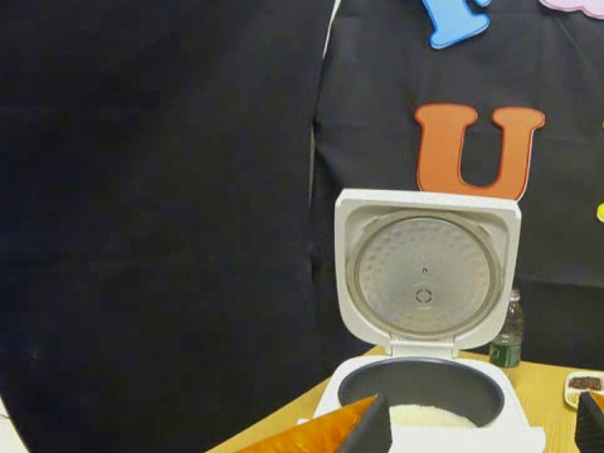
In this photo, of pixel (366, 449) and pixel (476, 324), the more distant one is pixel (476, 324).
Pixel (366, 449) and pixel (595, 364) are 91.8cm apart.
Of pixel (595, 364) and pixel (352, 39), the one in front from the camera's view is pixel (595, 364).
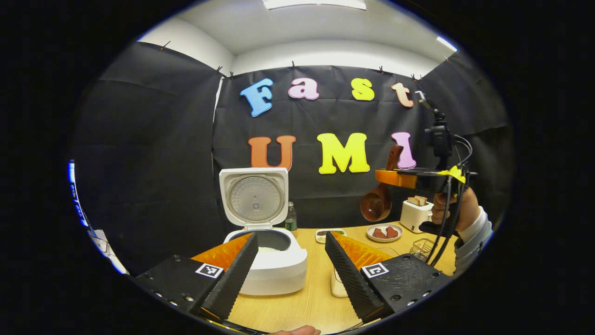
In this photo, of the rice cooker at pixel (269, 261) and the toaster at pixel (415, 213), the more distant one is the toaster.
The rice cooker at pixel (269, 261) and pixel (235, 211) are 27.9cm apart.
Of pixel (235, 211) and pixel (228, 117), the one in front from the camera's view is pixel (235, 211).
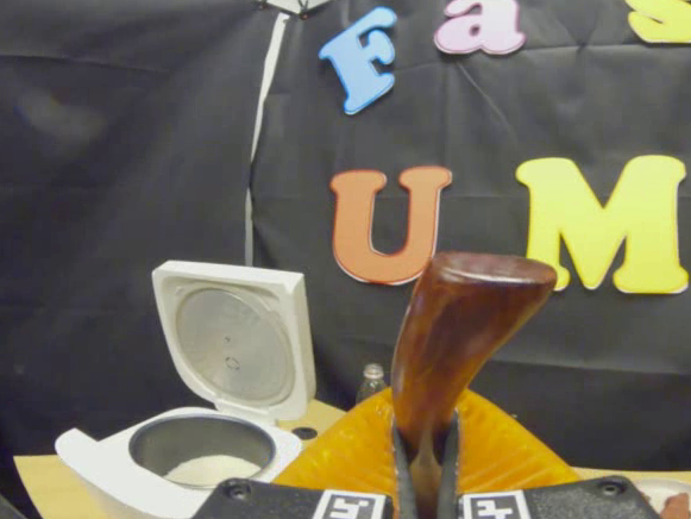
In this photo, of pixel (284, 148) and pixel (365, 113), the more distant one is pixel (284, 148).
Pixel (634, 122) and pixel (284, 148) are 93.8cm apart.
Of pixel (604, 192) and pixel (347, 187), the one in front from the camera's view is pixel (604, 192).
